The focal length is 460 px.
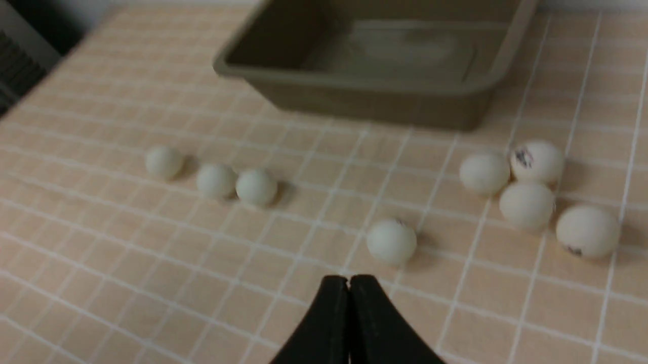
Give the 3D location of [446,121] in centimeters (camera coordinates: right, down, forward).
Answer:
(10.6, -6.5, 43.5)

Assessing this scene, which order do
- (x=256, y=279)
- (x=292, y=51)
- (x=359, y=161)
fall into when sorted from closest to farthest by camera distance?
1. (x=256, y=279)
2. (x=359, y=161)
3. (x=292, y=51)

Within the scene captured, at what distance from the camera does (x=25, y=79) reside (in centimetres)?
94.8

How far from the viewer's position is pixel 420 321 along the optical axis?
35.0 centimetres

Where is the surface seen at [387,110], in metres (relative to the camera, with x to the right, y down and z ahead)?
(0.053, -0.079, 0.451)

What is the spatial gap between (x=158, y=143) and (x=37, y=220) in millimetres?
173

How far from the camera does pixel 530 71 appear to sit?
0.470m

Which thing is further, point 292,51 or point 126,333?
point 292,51

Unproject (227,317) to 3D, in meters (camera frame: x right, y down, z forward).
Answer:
(-0.094, 0.112, 0.404)

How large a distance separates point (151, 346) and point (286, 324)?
12.9 centimetres

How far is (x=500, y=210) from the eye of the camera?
0.385 meters

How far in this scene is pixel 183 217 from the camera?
0.495 m

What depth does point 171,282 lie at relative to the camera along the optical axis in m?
0.446

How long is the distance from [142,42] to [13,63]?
13.99 inches

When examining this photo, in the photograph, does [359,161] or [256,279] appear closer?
[256,279]

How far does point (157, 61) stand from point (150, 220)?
1.075 feet

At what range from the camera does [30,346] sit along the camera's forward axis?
45.4 centimetres

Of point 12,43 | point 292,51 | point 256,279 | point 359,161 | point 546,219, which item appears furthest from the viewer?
point 12,43

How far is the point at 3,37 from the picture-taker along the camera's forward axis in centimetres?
91.1

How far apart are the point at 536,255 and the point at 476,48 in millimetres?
266

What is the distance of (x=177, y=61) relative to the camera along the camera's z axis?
70.1cm

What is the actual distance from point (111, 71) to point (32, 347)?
0.462 m

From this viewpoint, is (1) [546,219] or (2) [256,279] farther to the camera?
(2) [256,279]
